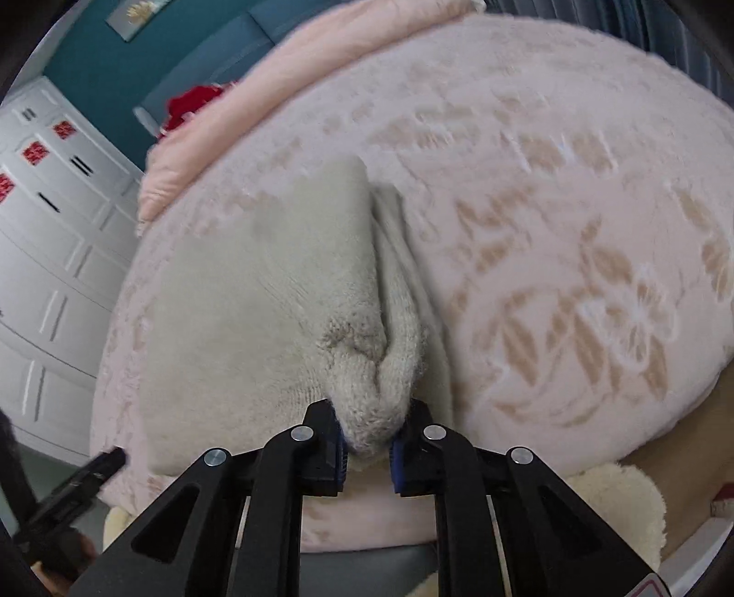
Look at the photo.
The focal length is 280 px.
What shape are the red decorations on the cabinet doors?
roughly square
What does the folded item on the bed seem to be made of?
soft knitted fabric
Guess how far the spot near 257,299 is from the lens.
The depth is 15.1 centimetres.
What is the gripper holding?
a folded cream knitted garment
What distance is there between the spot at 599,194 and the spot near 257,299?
roughly 25.2 centimetres
